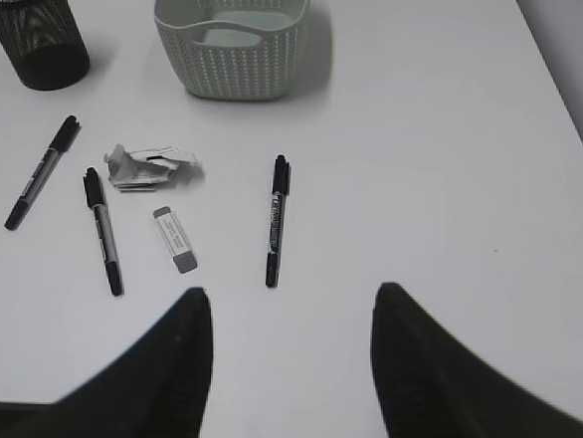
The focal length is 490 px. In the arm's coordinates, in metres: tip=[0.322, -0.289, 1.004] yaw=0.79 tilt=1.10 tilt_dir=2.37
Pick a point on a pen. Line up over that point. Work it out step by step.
Pen: pixel (277, 219)
Spot straight below the gripper: below the picture
Offset right in the picture ≈ -0.017 m
Offset up in the picture ≈ 0.202 m
Picture right, in the arm's axes = (cos(yaw), sin(yaw)) = (cos(0.79), sin(0.79)) = (0.704, 0.710)
Picture up, in the arm's axes = (-sin(yaw), cos(yaw)) = (-0.710, 0.704)
Move = offset right * picture right + offset up * picture up = -0.017 * (0.704, 0.710) + 0.202 * (-0.710, 0.704) = (-0.155, 0.130) m
Goal = tip + move = (0.322, -0.289) + (-0.155, 0.130) = (0.167, -0.159) m
Distance to move = sqrt((-0.155)^2 + 0.130^2) = 0.202 m
Lined up before the move (within 0.02 m)? 0.202 >= 0.02, so no
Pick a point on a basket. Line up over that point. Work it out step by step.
Basket: pixel (232, 56)
Spot straight below the gripper: below the picture
Offset right in the picture ≈ -0.056 m
Offset up in the picture ≈ 0.355 m
Picture right, in the arm's axes = (cos(yaw), sin(yaw)) = (cos(0.79), sin(0.79)) = (0.704, 0.710)
Picture up, in the arm's axes = (-sin(yaw), cos(yaw)) = (-0.710, 0.704)
Move = offset right * picture right + offset up * picture up = -0.056 * (0.704, 0.710) + 0.355 * (-0.710, 0.704) = (-0.291, 0.210) m
Goal = tip + move = (0.322, -0.289) + (-0.291, 0.210) = (0.031, -0.079) m
Distance to move = sqrt((-0.291)^2 + 0.210^2) = 0.359 m
Lined up before the move (within 0.02 m)? 0.359 >= 0.02, so no
